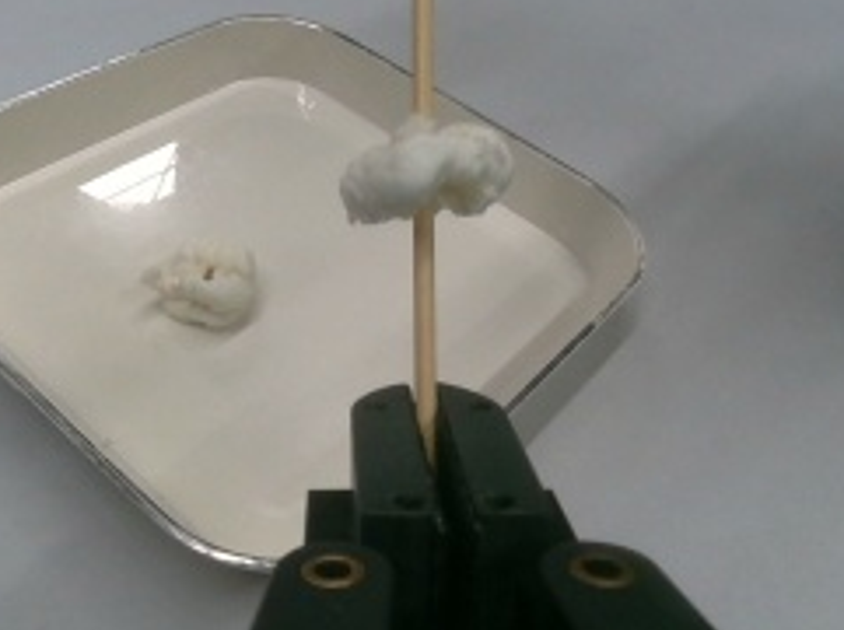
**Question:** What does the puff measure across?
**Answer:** 2.4 cm

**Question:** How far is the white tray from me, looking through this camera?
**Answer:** 19.7 cm

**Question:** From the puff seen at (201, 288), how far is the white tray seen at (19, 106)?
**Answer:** 7.6 cm

